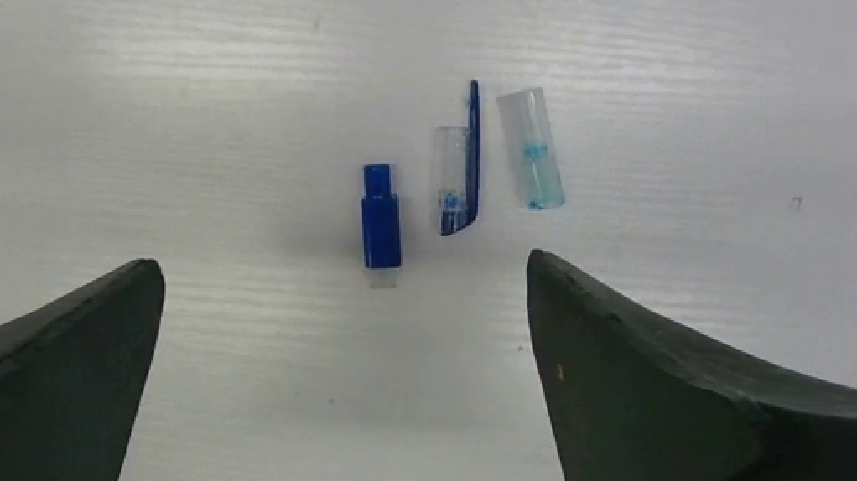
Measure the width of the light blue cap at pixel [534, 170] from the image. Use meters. approximately 0.015 meters
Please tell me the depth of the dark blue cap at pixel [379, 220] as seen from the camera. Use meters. approximately 0.212 meters
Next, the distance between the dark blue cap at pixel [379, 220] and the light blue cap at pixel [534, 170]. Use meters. approximately 0.051 meters
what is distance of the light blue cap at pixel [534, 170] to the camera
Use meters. approximately 0.209 meters
